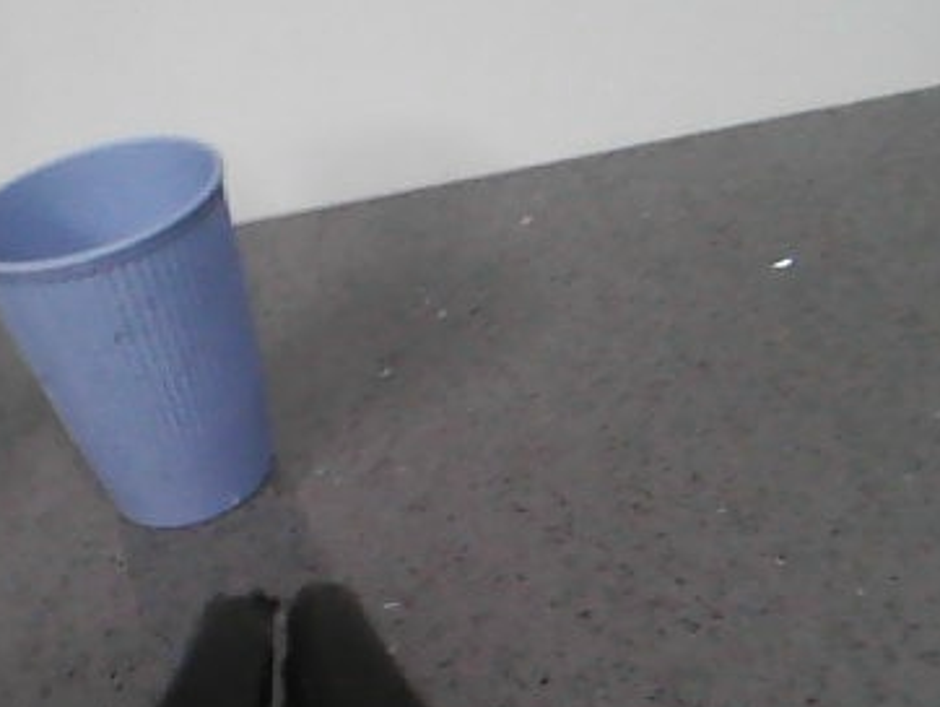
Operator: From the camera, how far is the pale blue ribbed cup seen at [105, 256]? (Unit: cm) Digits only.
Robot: 33.6
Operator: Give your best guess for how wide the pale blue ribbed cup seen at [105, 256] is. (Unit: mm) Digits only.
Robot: 66
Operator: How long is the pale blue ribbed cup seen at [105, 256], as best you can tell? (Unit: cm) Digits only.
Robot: 12.4
